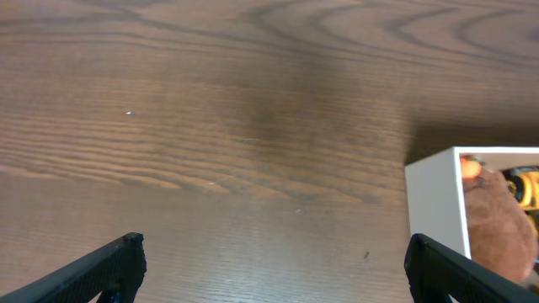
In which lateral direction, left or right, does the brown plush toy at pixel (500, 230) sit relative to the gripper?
right
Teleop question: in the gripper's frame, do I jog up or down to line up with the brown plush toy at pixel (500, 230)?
down
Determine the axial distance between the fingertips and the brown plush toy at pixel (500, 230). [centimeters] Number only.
10.4
